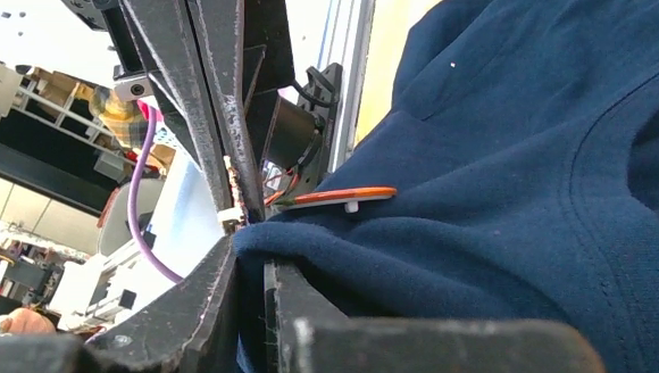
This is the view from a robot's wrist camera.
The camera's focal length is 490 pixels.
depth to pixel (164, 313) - 84 mm.
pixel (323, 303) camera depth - 92 mm.
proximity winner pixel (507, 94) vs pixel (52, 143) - Pixel (507, 94).
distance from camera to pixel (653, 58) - 238 mm.
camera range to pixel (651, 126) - 206 mm.
